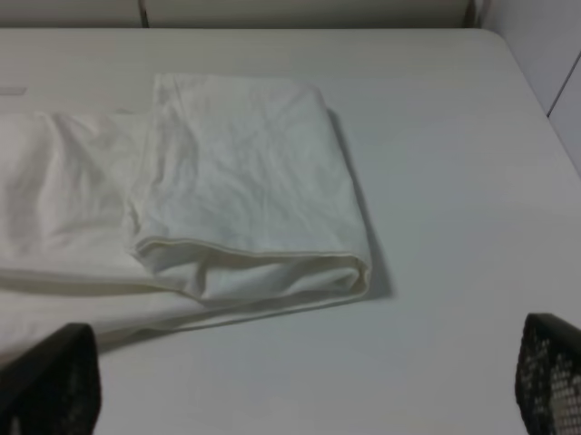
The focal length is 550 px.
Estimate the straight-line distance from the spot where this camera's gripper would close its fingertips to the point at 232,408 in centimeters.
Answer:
26.2

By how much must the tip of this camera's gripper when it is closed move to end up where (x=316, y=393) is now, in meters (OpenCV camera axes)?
(0.014, 0.086, 0.250)

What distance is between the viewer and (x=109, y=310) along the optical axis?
1.281 ft

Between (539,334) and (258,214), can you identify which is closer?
(539,334)

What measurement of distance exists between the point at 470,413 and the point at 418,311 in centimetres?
8.0

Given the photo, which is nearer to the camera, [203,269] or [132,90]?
[203,269]

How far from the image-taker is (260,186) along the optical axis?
46.5cm

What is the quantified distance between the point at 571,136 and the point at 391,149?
175 mm

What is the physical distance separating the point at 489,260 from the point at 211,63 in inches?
14.58

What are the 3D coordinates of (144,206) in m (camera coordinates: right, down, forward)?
(-0.108, -0.011, 0.411)

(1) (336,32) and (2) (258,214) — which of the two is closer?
(2) (258,214)

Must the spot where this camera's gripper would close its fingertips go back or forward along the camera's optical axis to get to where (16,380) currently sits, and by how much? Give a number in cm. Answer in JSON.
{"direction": "back", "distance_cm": 2.7}

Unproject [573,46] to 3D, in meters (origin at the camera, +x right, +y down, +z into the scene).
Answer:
(0.273, -0.168, 0.530)

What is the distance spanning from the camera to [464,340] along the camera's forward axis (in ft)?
1.308

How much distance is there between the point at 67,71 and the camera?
0.605 m

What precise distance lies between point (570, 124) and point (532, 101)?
0.197ft

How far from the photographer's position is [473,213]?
1.576 feet

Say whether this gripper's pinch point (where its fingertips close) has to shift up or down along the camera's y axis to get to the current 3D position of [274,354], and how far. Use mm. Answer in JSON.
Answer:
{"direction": "down", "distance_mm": 64}

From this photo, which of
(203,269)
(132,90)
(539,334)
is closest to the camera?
(539,334)

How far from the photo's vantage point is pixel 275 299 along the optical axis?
41.6 centimetres

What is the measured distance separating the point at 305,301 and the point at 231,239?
7.4cm

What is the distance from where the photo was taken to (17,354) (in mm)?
368

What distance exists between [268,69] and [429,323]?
0.348 metres

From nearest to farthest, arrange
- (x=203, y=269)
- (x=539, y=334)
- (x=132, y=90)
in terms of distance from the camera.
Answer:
1. (x=539, y=334)
2. (x=203, y=269)
3. (x=132, y=90)

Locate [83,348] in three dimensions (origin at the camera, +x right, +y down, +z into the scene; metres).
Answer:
(-0.041, 0.026, 0.111)

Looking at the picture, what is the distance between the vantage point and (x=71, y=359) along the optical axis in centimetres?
10.5

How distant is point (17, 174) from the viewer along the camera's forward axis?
1.488 feet
